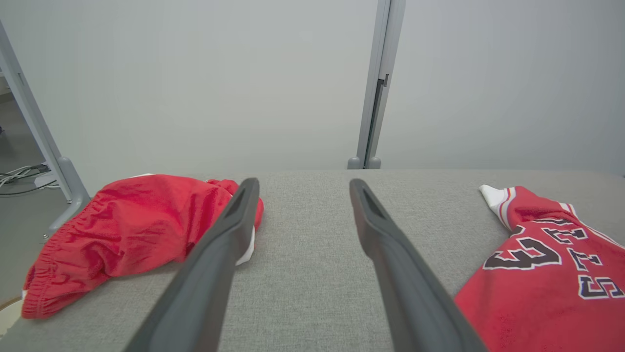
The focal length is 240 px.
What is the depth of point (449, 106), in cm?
72.9
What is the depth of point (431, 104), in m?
0.724
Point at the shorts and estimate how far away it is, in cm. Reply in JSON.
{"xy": [122, 224], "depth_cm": 24.8}
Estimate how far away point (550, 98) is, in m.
0.720
